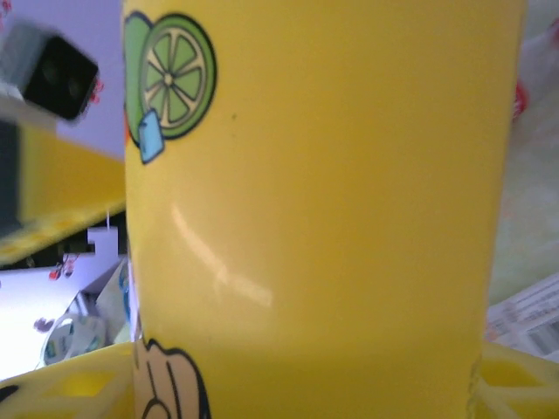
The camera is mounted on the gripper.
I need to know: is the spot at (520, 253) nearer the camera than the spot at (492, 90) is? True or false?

False

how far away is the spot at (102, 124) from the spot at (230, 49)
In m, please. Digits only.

0.626

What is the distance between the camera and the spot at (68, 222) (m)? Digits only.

0.124

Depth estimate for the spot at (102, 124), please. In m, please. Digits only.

0.586

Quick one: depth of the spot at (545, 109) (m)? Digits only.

0.317

